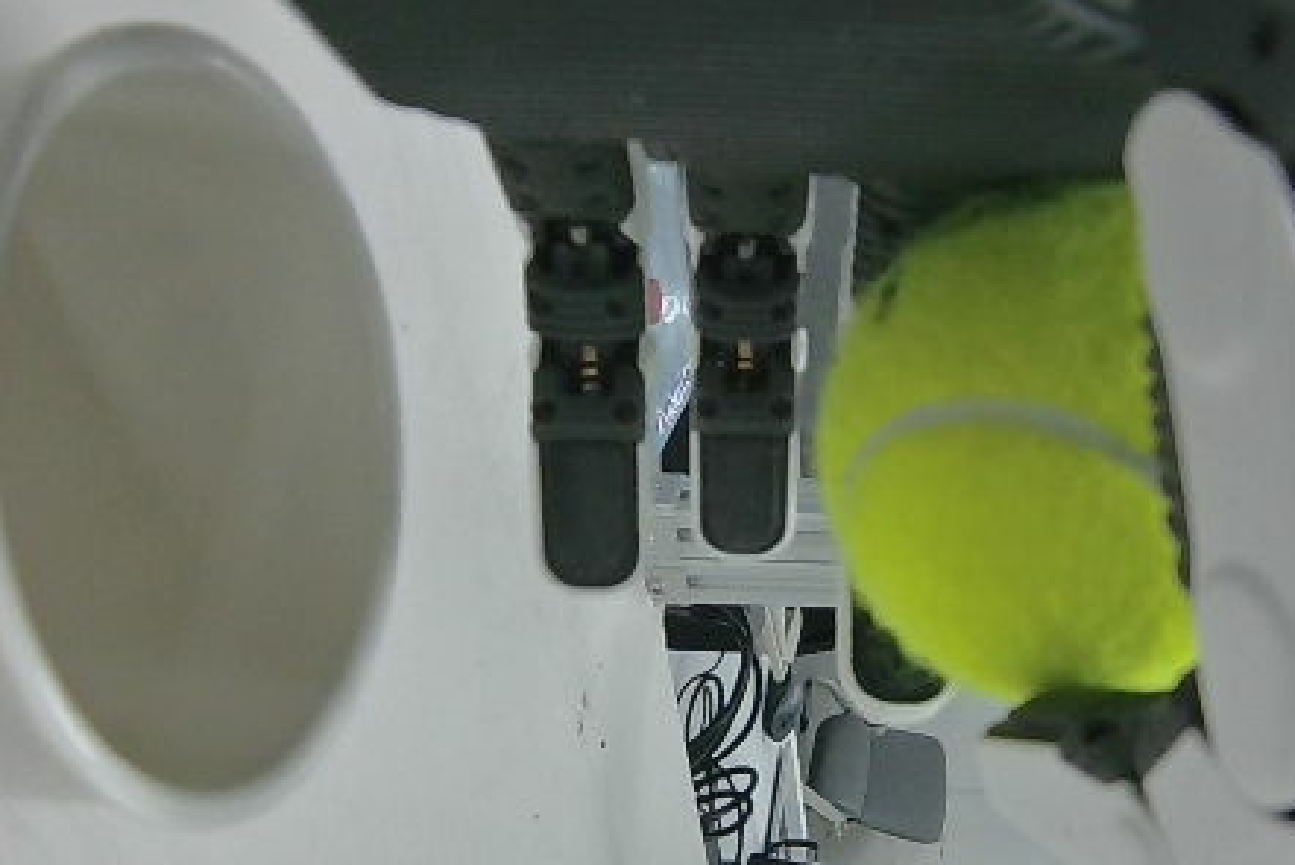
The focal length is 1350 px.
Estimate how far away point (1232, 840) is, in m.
0.095
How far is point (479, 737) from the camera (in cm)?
48.7
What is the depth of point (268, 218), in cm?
20.1
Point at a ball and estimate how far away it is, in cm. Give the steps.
Location: (1009, 438)
Edges: (956, 208), (1028, 704)
Span in pixels = √((1028 − 956)² + (704 − 208)²) = 501 px
True span ≈ 4.5 cm
Distance = focal length × true span / span in pixels = 1350 × 4.5 / 501 = 12.1 cm
